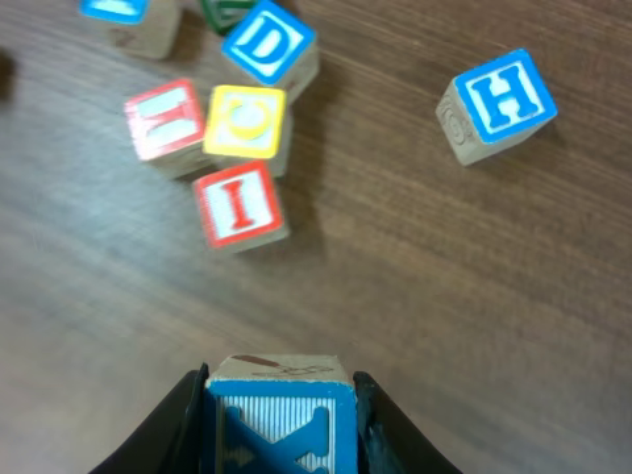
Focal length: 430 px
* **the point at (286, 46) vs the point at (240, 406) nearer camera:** The point at (240, 406).
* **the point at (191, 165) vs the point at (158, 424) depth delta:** 12.4 centimeters.
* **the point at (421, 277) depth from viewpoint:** 19.0 centimeters.
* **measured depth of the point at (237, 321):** 19.2 centimeters.
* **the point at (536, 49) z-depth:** 19.8 centimeters.
